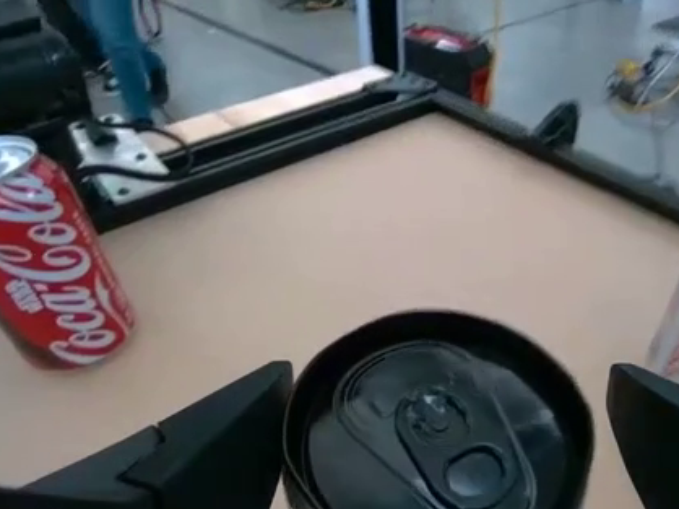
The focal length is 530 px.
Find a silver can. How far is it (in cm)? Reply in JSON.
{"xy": [439, 444], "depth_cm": 9.2}
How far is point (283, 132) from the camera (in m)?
0.536
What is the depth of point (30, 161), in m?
0.249
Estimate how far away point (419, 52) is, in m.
2.280
